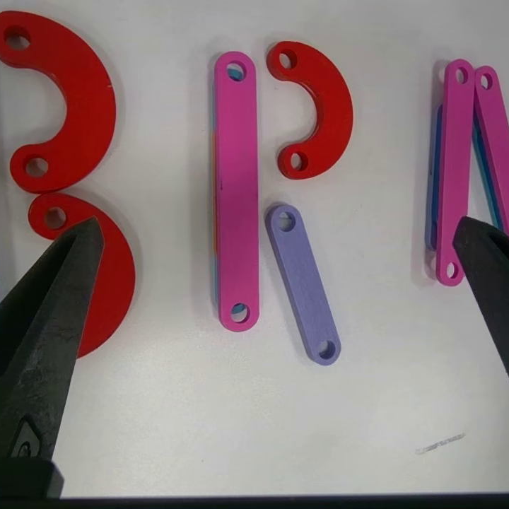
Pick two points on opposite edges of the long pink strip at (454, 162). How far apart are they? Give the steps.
Actual size ≈ 13.1 cm
Edge pixels: (447, 285), (460, 59)
Apparent size = sqrt((460 - 447)^2 + (285 - 59)^2) = 226 px
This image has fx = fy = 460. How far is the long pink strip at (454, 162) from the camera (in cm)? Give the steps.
Distance = focal length * actual size / apparent size = 460 * 13.1 / 226 = 26.7 cm
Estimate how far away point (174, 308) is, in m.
0.216
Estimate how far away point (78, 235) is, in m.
0.109
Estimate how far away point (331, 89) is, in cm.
23.6
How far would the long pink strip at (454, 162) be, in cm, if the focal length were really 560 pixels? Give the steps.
Distance = focal length * actual size / apparent size = 560 * 13.1 / 226 = 32.5 cm
